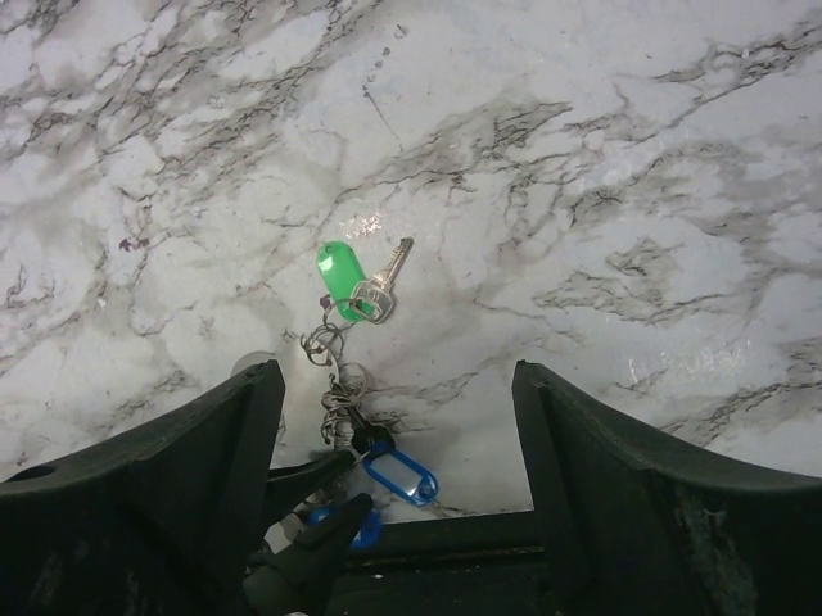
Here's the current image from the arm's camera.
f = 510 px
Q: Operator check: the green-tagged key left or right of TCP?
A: left
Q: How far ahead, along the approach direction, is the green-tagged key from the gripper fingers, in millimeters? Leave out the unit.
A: 128
